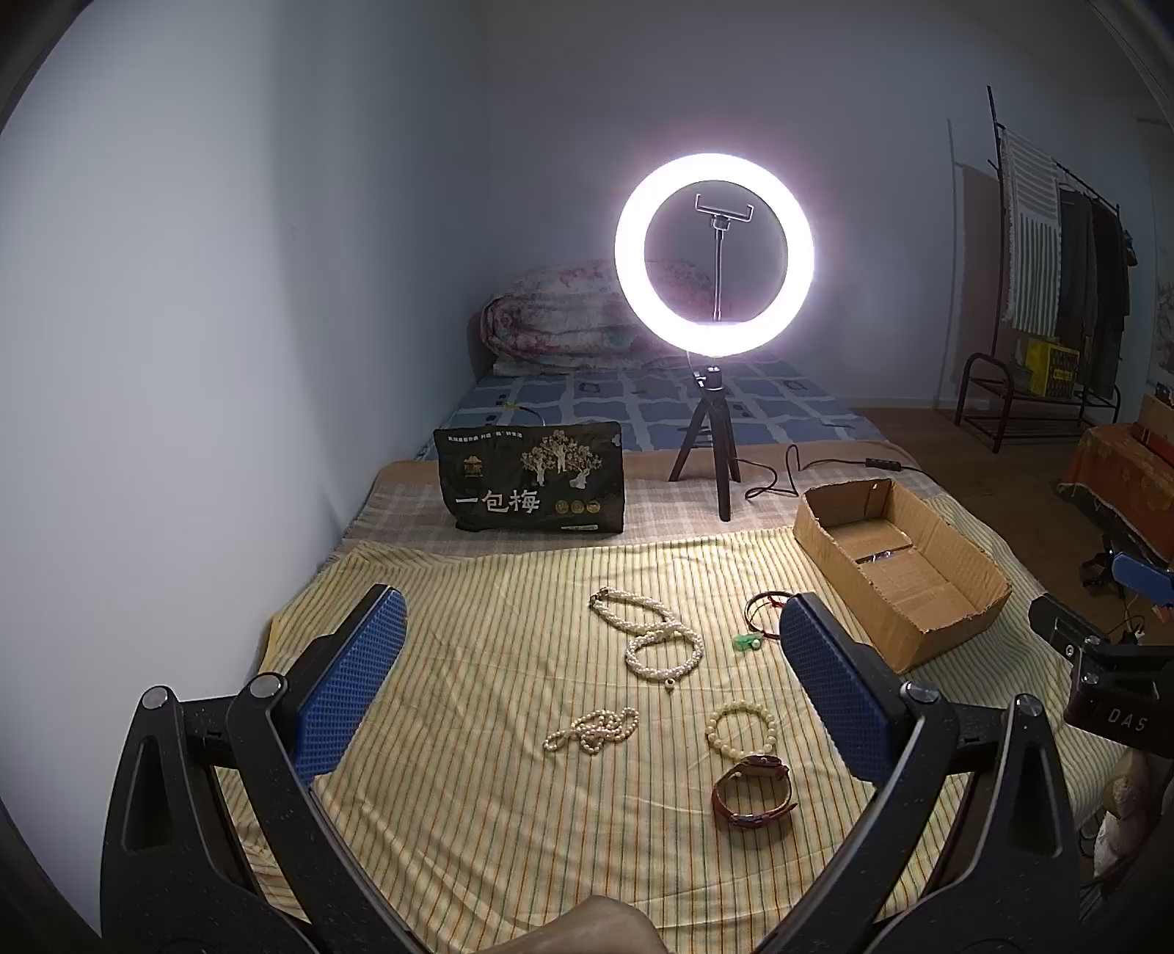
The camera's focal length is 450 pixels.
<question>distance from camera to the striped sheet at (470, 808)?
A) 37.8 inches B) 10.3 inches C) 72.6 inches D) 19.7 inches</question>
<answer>B)</answer>
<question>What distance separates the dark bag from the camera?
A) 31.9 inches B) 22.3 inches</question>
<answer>B)</answer>
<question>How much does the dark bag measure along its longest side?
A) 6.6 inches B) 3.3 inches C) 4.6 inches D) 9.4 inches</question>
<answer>D)</answer>
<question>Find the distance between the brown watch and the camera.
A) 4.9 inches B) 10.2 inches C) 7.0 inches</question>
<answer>B)</answer>
